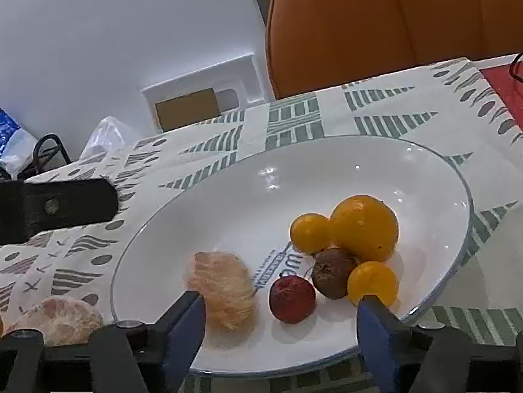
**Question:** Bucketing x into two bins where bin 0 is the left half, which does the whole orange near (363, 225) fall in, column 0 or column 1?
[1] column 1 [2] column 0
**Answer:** [1] column 1

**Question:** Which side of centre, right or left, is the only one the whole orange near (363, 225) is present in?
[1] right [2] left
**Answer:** [1] right

